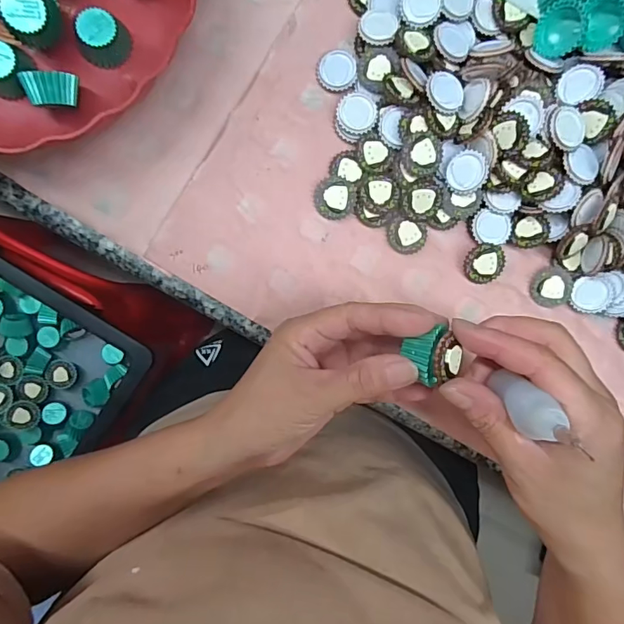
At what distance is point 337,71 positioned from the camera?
0.33m

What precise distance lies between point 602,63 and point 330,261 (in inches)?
8.62

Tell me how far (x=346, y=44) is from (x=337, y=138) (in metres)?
0.07

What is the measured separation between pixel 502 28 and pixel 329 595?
378mm

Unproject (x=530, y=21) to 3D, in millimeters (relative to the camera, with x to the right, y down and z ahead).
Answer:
(154, -203, 329)

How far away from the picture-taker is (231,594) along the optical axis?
0.21 meters

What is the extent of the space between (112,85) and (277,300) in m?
0.19

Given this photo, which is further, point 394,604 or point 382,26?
point 382,26

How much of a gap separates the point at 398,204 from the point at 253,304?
4.81 inches

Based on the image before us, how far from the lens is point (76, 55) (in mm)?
321

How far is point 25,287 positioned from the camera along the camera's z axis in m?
0.48

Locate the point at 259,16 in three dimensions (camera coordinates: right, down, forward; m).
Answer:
(-0.037, -0.207, 0.332)

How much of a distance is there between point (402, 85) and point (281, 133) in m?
0.09

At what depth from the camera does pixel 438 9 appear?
1.046 ft

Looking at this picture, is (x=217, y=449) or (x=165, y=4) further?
(x=165, y=4)

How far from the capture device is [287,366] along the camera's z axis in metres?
0.26

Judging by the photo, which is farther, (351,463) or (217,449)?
(351,463)

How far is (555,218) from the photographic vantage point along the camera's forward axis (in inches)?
12.94

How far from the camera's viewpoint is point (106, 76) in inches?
12.78

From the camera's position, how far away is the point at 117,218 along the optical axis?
1.040 ft

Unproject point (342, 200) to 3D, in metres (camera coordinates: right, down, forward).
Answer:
(0.021, -0.076, 0.322)
